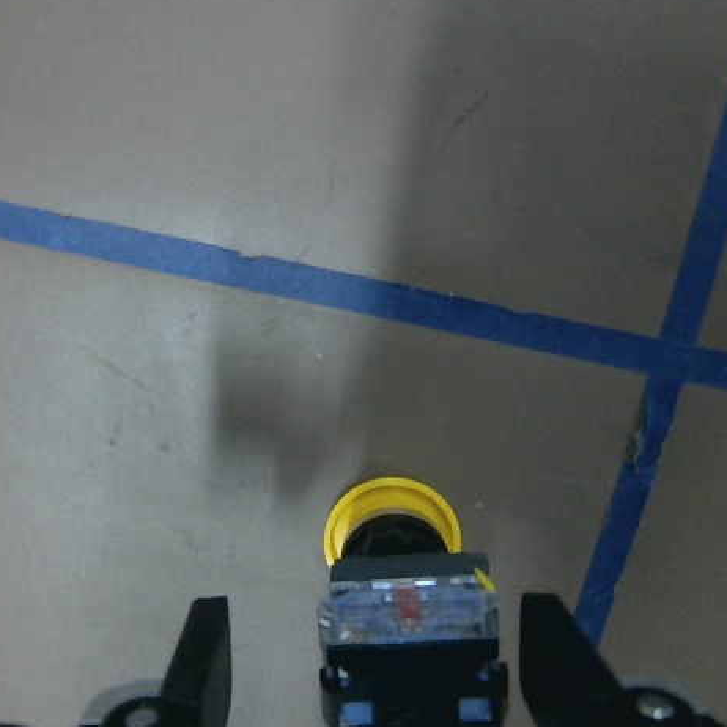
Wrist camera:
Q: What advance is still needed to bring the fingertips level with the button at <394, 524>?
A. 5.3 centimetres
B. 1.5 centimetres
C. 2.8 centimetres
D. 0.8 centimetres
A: C
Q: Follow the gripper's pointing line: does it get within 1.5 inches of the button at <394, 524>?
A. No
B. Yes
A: B
